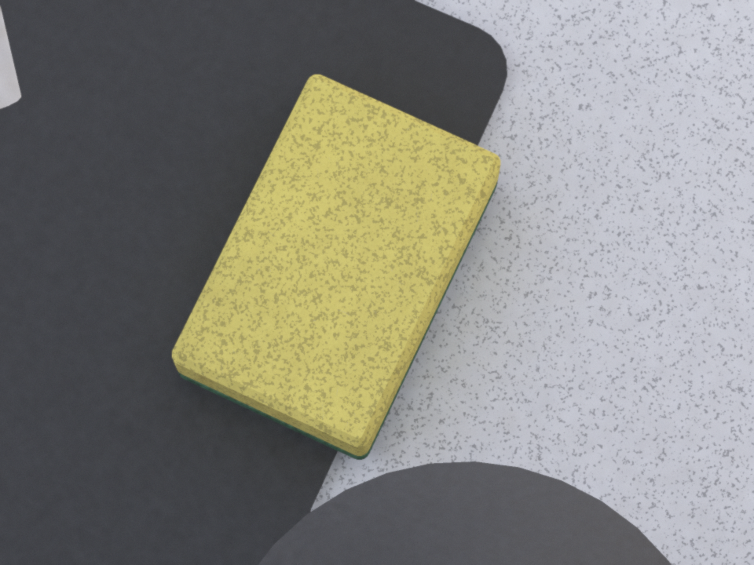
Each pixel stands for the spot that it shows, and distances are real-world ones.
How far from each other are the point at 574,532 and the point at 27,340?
29.0 centimetres

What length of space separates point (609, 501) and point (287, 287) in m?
0.10

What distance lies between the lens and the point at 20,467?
2.173 feet

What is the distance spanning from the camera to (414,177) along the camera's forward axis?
2.148 feet

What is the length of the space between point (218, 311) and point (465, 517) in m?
0.25

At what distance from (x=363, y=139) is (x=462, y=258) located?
4.4 cm

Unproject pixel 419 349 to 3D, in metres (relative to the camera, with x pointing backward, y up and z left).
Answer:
(-0.668, -0.018, -0.011)

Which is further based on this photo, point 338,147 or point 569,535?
point 338,147

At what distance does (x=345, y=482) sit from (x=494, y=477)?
24.3 centimetres

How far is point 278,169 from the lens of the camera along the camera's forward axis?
25.80 inches

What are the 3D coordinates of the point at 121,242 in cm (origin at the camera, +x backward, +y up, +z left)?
(-67.6, 1.1, 6.9)

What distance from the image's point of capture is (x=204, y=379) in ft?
2.13

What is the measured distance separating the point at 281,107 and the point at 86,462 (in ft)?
0.36

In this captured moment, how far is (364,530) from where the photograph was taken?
41.0cm

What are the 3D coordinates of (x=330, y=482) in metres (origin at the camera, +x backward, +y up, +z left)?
(-0.664, -0.053, 0.012)

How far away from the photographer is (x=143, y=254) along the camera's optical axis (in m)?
0.68

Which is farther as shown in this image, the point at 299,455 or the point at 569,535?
the point at 299,455

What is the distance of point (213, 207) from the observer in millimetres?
678

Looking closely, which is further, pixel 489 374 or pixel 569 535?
pixel 489 374

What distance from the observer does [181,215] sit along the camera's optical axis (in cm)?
67.8

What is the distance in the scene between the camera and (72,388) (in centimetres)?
66.7
